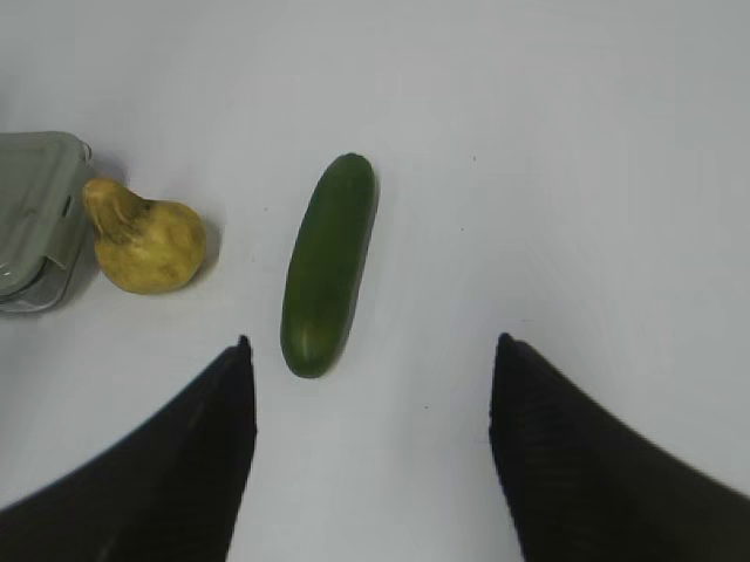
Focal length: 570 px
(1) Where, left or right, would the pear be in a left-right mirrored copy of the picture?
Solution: right
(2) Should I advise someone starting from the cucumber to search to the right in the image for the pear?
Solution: no
